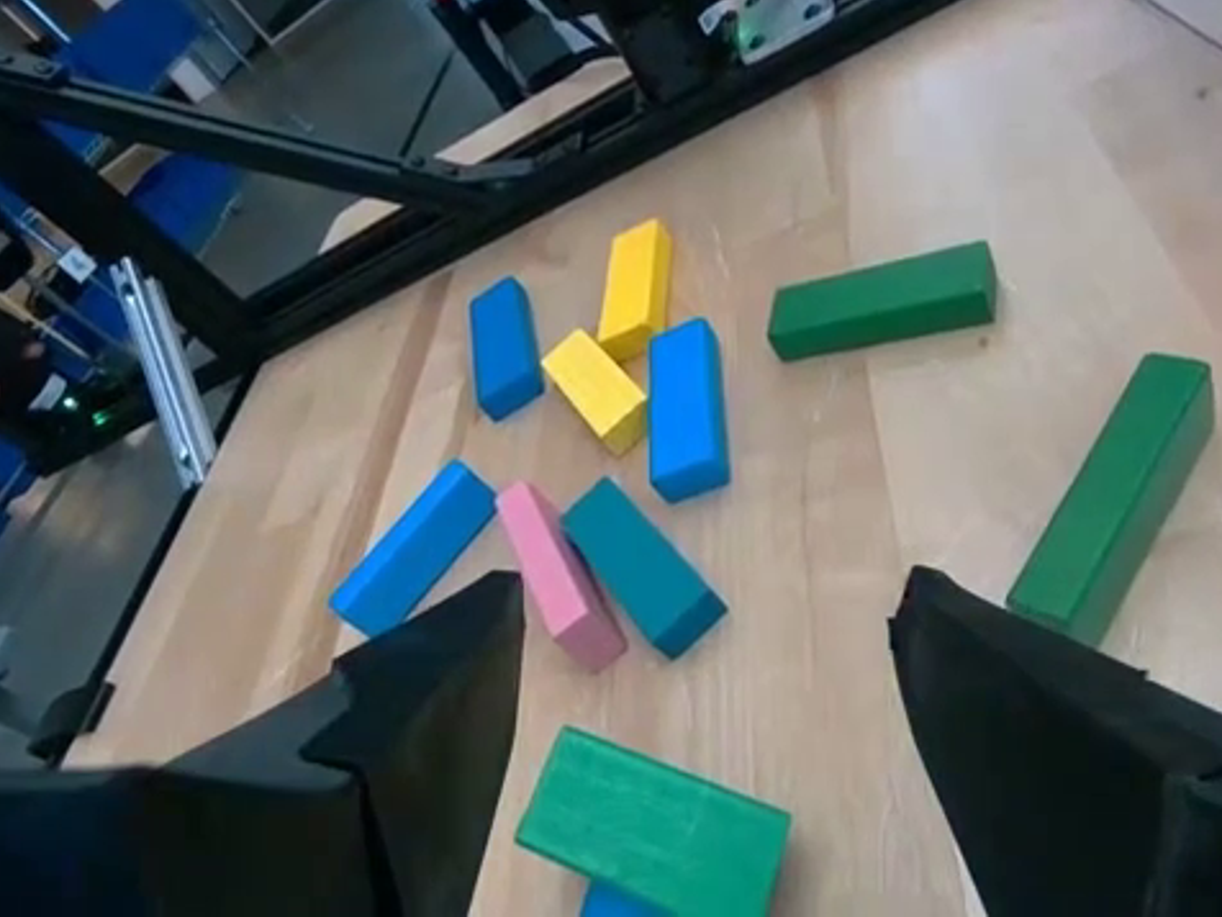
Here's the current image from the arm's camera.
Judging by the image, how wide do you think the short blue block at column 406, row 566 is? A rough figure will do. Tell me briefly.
Close to 3 cm.
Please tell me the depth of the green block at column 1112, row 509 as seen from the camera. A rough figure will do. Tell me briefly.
Roughly 18 cm from the viewpoint.
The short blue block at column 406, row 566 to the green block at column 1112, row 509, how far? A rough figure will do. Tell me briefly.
Looks like 24 cm.
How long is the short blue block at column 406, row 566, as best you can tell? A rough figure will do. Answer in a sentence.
It comes to about 7 cm.
